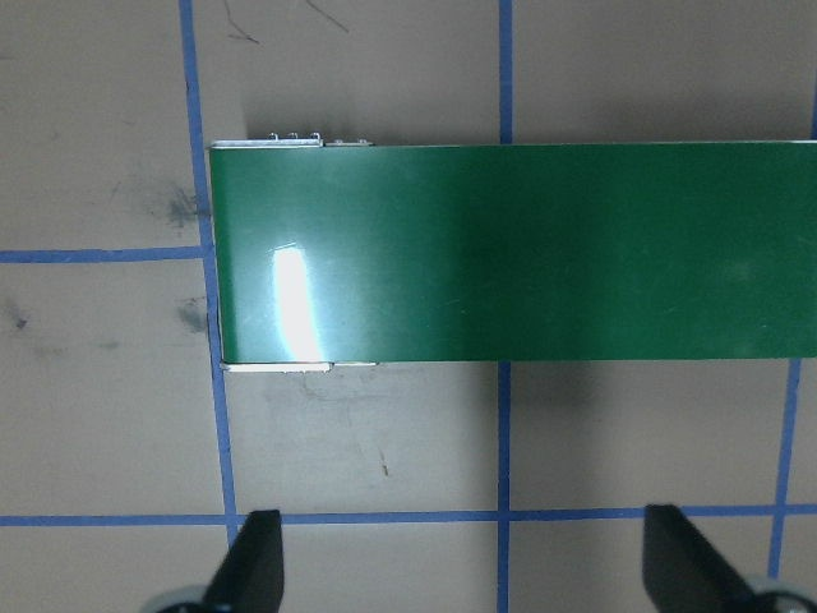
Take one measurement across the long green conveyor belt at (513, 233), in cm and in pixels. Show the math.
Real span ~ 14.4 cm
Edges: (513, 146), (514, 359)
Apparent span = sqrt((514 - 513)**2 + (359 - 146)**2) = 213 px
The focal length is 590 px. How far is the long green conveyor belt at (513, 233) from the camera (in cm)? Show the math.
Depth = focal length * real span / apparent span = 590 * 14.4 / 213 = 39.9 cm
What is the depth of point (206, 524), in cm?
51.9
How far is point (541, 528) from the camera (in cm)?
51.4
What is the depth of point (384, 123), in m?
0.457
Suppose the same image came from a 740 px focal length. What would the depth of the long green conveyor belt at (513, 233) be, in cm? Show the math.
Depth = focal length * real span / apparent span = 740 * 14.4 / 213 = 50.0 cm
